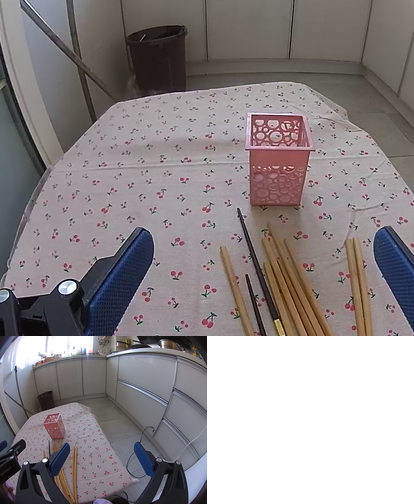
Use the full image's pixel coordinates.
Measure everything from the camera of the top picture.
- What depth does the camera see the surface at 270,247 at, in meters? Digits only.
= 0.30
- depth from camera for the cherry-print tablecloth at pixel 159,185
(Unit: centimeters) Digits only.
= 41
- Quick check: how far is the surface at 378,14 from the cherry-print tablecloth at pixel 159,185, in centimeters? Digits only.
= 124
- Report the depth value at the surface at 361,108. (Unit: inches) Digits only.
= 40
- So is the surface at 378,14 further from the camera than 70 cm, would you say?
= Yes
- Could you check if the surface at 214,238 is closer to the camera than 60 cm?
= Yes
